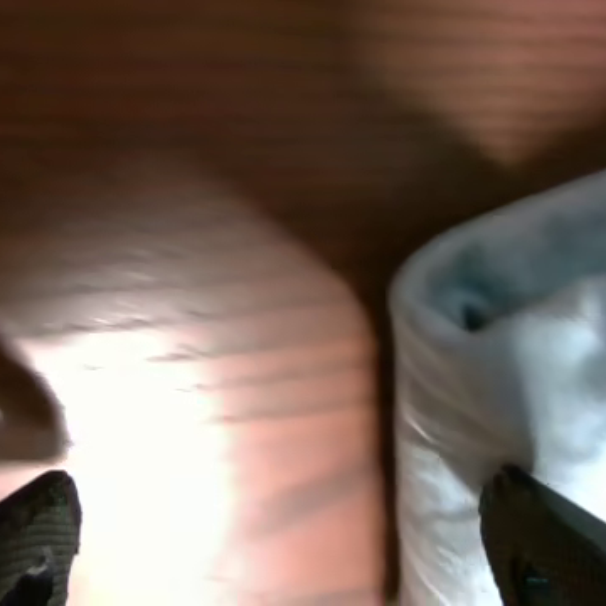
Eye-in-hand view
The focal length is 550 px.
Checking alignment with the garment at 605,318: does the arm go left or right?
right
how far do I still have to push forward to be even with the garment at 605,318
around 23 millimetres
